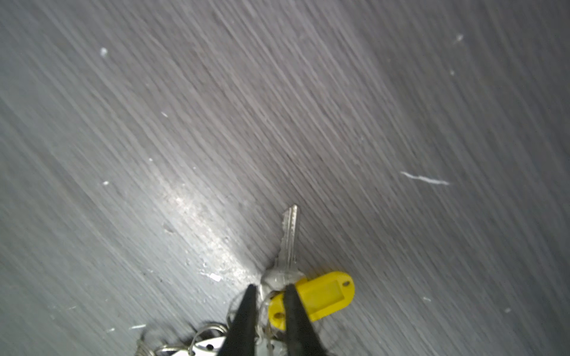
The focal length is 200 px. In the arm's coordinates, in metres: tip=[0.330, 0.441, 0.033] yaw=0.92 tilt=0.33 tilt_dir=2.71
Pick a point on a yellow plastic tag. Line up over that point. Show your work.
Yellow plastic tag: at (325, 293)
Where the gripper would land: (271, 277)
Offset right in the image ≈ 0.028 m
Offset up in the image ≈ -0.005 m
Image right, in the arm's axes = (cos(yaw), sin(yaw)) = (cos(0.92), sin(0.92)) = (0.606, 0.796)
Image up, in the arm's axes = (-sin(yaw), cos(yaw)) = (-0.796, 0.606)
Move = offset right × image right + offset up × image up = 0.028 × (0.606, 0.796) + (-0.005) × (-0.796, 0.606) = (0.021, 0.019) m
Target = tip + move = (0.330, 0.441) + (0.021, 0.019) = (0.351, 0.460) m
Distance to move = √(0.021² + 0.019²) = 0.028 m
Lined up already (within 0.02 m)? 0.028 ≥ 0.02, so no
